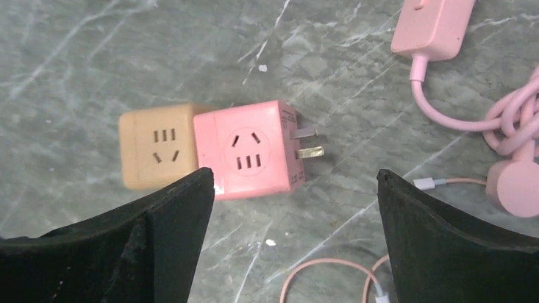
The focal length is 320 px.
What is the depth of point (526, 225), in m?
0.232
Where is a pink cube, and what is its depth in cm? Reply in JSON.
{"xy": [247, 151], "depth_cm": 20.2}
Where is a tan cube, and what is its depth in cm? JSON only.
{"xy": [156, 147], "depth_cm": 21.4}
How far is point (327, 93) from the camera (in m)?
0.256
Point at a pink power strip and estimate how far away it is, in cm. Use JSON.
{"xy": [438, 4], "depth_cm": 20.0}
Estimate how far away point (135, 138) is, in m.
0.217
